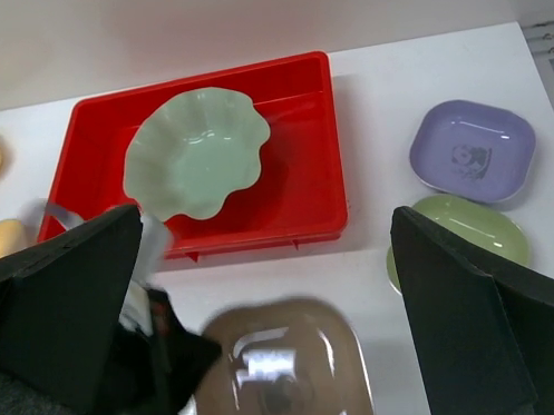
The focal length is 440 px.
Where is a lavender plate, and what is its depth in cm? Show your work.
Pixel: (473, 148)
Edge pixels: (418, 133), (529, 167)
Size in pixels = √((529 - 418)² + (167 - 133)²) = 116 px
True size ≈ 14.4 cm
Distance = focal length · true size / size in pixels = 440 · 14.4 / 116 = 54.6 cm
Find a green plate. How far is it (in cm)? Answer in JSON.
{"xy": [483, 226], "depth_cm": 52.9}
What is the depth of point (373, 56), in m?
0.730
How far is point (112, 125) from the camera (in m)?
0.769
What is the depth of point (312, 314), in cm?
37.9
